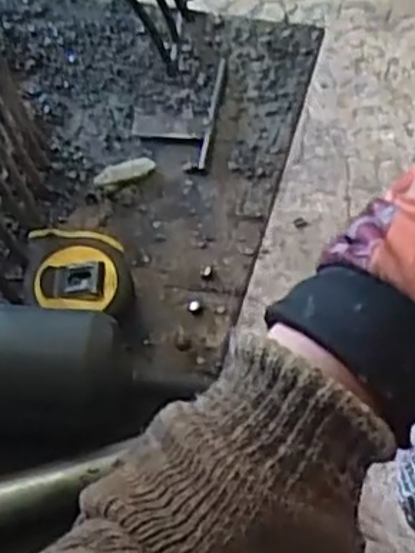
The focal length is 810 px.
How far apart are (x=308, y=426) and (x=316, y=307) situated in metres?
0.045

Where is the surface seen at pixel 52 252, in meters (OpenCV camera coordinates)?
(-0.079, -0.012, 0.412)

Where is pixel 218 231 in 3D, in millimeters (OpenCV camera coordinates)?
(6, -24, 446)

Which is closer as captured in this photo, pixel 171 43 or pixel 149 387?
pixel 149 387

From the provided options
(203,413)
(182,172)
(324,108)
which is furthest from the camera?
(324,108)

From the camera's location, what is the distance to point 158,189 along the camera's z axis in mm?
464

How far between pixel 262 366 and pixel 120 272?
139 mm

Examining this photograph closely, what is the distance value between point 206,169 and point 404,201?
0.584 ft

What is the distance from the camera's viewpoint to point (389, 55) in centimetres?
185.0

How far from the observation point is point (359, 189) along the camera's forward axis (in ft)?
5.440

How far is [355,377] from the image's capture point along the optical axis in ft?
0.925

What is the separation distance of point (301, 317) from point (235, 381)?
0.034 m

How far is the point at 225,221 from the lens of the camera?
0.450 meters

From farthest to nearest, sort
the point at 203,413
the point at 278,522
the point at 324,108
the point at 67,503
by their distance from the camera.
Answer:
1. the point at 324,108
2. the point at 67,503
3. the point at 203,413
4. the point at 278,522

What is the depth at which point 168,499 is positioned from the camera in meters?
0.270

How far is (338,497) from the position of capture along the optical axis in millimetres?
275

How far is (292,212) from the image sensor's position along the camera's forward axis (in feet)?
5.319

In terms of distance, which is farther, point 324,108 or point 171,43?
point 324,108

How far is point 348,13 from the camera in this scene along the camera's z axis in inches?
74.40

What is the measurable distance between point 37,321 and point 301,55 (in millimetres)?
260

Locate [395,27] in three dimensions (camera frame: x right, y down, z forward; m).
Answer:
(0.412, -0.544, 1.894)

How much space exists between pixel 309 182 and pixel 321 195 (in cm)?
3.6

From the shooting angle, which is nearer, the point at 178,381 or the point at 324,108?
the point at 178,381
